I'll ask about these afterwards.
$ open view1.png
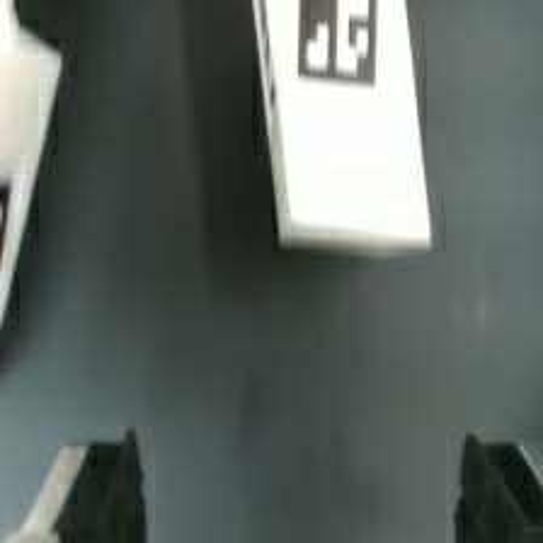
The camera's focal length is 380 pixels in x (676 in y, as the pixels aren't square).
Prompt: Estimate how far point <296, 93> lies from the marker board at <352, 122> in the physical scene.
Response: 0.6 in

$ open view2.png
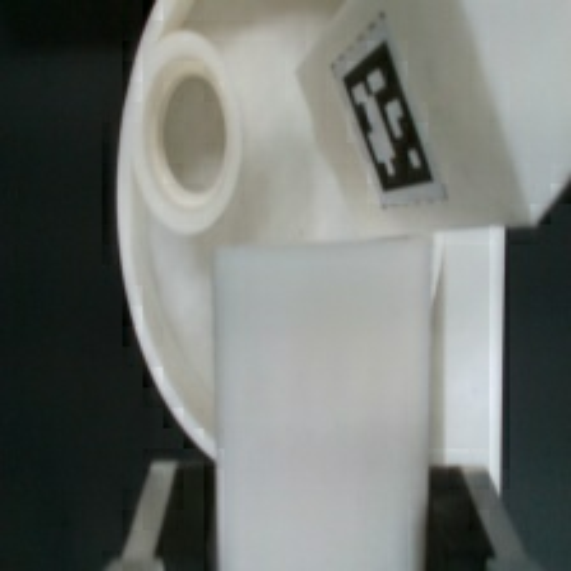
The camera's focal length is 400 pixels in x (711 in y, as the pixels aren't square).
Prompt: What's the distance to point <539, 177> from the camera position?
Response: 2.6 in

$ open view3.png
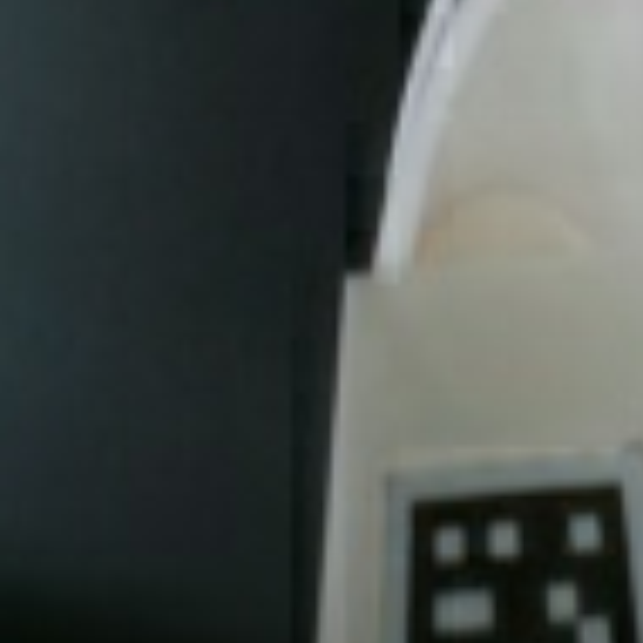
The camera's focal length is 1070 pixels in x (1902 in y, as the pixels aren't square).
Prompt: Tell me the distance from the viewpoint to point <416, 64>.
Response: 5.5 in

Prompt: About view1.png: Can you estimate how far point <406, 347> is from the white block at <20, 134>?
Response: 5.0 in

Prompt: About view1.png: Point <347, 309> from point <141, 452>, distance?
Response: 2.9 in

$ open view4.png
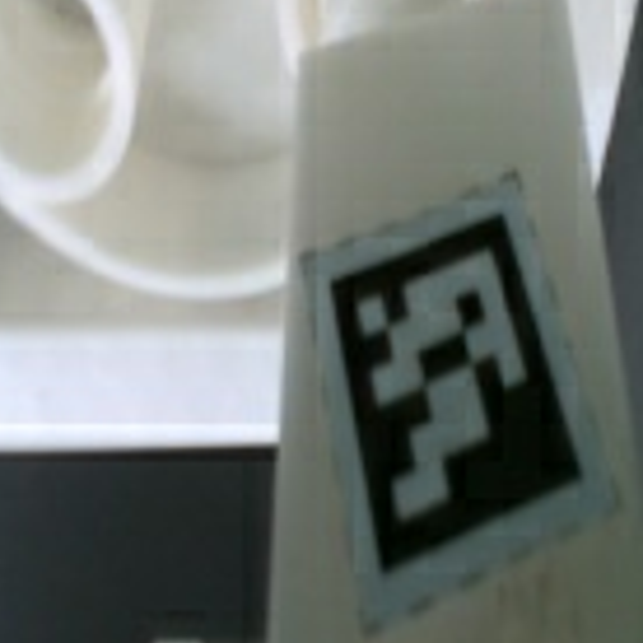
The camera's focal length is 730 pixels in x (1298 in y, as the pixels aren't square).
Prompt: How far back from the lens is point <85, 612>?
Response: 9.4 in

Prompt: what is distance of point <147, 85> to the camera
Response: 6.2 in

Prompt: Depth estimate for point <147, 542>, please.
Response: 9.0 in

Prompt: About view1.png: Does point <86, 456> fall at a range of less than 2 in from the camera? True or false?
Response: false

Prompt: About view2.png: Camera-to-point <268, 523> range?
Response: 2.9 in

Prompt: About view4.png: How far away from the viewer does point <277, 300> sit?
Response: 6.1 in

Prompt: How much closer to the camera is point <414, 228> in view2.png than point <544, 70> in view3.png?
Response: 1.4 in

